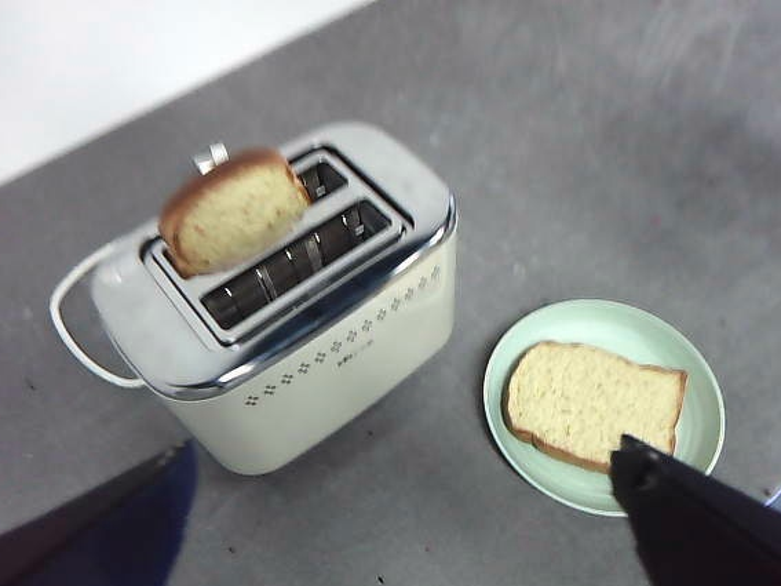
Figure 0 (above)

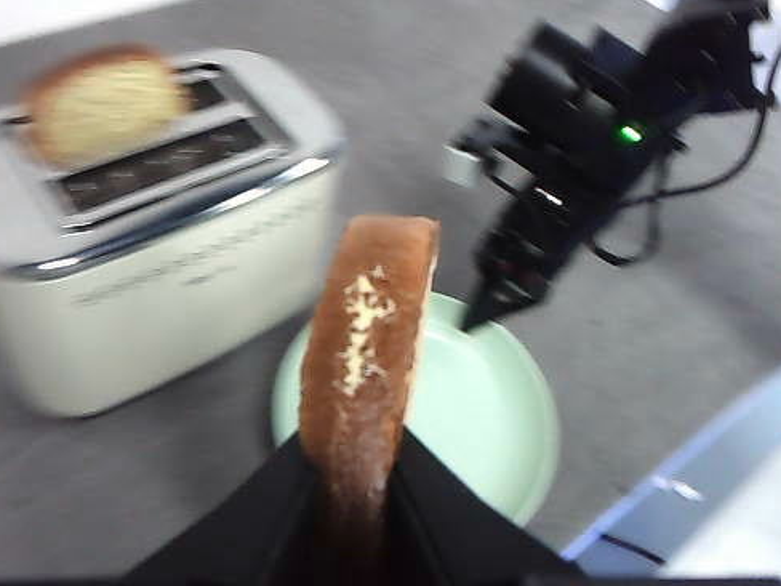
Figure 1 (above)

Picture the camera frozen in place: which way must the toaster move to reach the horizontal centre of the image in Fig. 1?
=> right
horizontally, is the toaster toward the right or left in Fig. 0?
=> left
